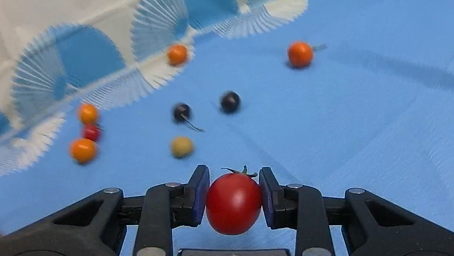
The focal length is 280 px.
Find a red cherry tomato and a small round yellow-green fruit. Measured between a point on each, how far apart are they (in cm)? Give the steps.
Red cherry tomato: pixel (233, 200), depth ≈ 11.9 cm
Small round yellow-green fruit: pixel (181, 146), depth ≈ 31.9 cm
Difference in the image plane ≈ 6.1 cm
Depth difference = 31.9 - 11.9 = 20.0 cm
Distance = sqrt(difference in the image plane^2 + depth difference^2) = sqrt(6.1^2 + 20.0^2) = 20.9 cm
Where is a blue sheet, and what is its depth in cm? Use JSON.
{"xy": [415, 107], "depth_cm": 26.8}
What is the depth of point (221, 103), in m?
0.366
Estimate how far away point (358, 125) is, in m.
0.278
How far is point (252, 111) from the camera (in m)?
0.353
